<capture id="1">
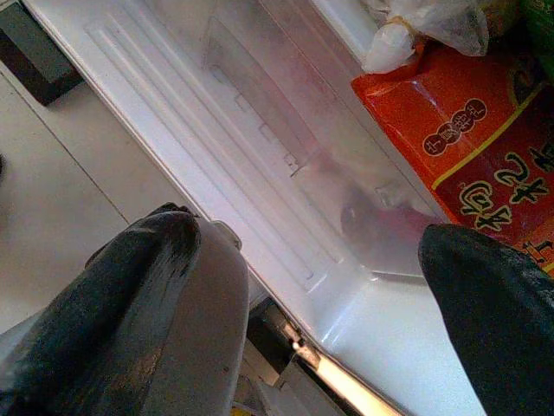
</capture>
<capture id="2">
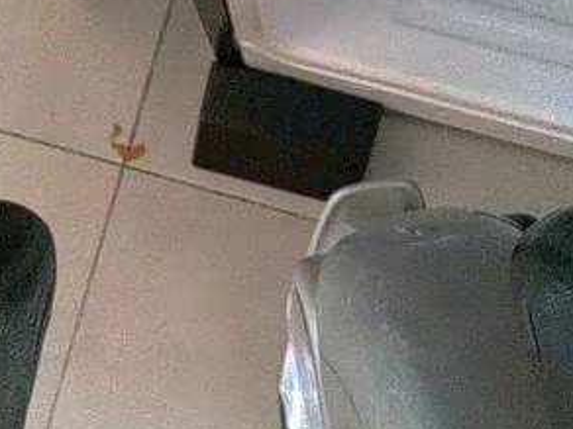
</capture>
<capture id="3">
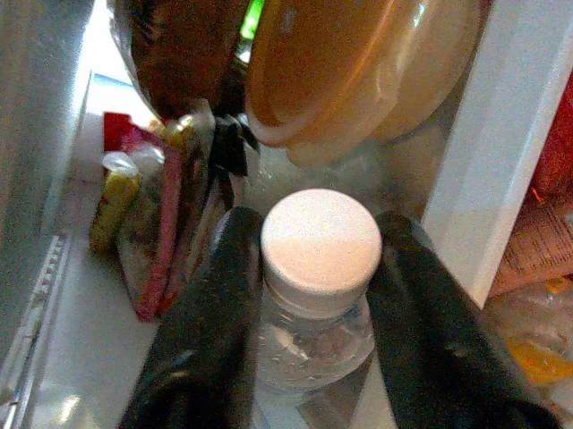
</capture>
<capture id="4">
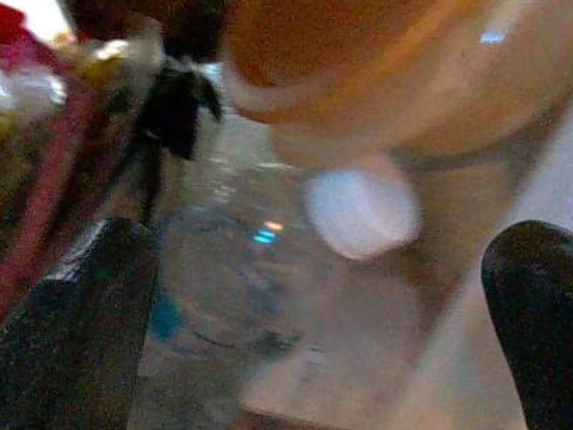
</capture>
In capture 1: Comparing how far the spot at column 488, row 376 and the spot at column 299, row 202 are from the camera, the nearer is the spot at column 488, row 376.
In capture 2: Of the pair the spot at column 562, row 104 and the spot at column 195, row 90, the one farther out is the spot at column 195, row 90.
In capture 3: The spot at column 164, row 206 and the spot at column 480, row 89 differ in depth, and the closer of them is the spot at column 480, row 89.
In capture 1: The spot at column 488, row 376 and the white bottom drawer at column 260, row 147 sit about 0.429 metres from each other.
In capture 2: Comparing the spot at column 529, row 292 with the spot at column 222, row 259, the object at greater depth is the spot at column 222, row 259.
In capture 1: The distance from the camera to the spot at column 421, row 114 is 0.217 metres.
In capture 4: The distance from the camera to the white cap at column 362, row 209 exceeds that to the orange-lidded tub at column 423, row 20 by 0.039 metres.
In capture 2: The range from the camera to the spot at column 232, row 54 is 0.510 metres.
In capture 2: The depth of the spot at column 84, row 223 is 0.555 metres.
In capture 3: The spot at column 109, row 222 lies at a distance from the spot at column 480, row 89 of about 0.364 metres.
